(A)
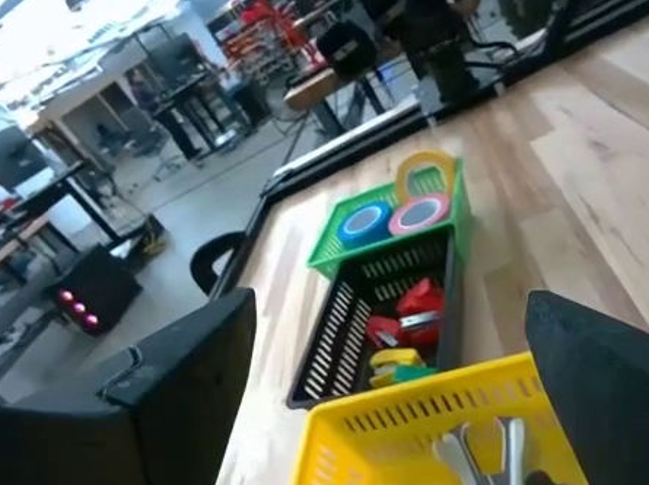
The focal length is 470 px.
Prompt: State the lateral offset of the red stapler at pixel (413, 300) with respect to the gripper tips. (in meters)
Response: 0.035 metres to the right

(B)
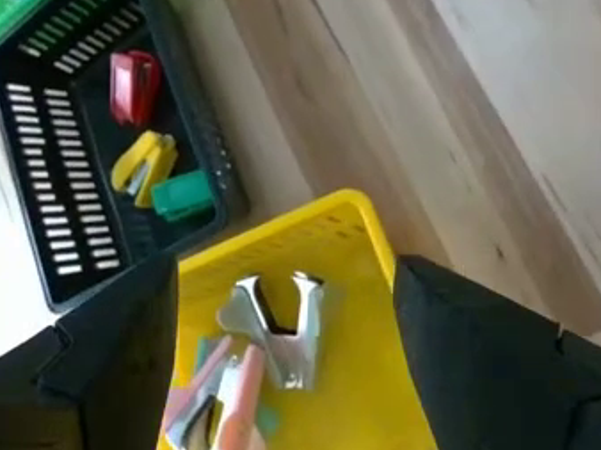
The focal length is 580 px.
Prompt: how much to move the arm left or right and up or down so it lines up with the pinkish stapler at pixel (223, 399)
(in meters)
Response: 0.018 metres to the left, then 0.114 metres down

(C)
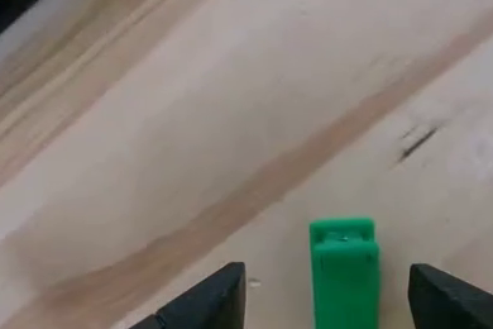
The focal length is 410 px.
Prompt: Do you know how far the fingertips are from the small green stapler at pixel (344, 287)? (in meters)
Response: approx. 0.004 metres

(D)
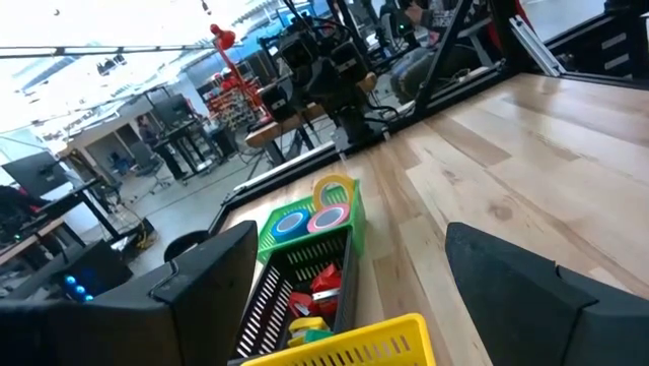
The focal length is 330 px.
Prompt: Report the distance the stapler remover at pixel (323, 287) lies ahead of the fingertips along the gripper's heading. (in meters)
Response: approx. 0.197 metres

